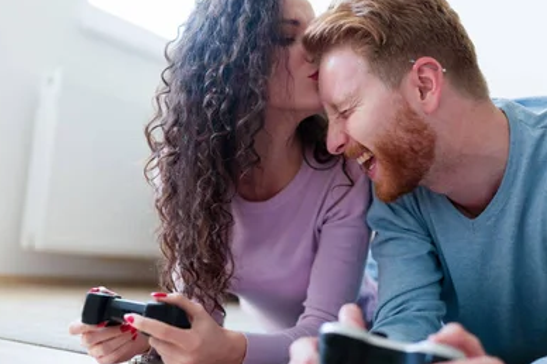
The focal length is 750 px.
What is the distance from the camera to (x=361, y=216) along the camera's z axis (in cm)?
111

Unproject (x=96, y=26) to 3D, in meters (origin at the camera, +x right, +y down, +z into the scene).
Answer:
(-0.66, -0.58, 2.80)

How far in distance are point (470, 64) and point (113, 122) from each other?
1953 mm

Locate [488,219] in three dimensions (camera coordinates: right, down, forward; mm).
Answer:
(282, 49, 980)

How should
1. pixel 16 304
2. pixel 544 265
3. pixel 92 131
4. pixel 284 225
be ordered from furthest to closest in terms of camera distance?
pixel 92 131 > pixel 16 304 > pixel 284 225 > pixel 544 265

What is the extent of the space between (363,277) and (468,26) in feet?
7.72

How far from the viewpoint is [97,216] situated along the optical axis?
2742mm

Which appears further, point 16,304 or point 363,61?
point 16,304

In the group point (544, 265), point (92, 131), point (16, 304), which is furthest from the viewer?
point (92, 131)

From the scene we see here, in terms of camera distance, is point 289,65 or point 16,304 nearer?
point 289,65

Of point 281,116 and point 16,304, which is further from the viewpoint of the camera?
point 16,304

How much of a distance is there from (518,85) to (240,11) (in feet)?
7.73

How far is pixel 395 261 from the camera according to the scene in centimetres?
103

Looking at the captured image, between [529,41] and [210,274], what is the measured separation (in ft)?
8.28

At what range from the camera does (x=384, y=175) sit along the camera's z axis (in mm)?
986

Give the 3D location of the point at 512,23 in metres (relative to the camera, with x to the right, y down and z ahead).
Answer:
(1.04, -0.69, 3.23)

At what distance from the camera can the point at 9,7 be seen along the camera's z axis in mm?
2496

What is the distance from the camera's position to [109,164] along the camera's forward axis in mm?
2788

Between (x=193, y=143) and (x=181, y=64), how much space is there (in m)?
0.13

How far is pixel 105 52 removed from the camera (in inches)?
113

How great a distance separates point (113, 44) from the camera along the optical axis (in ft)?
9.54

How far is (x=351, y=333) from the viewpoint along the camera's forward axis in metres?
0.62

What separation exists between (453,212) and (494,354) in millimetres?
257
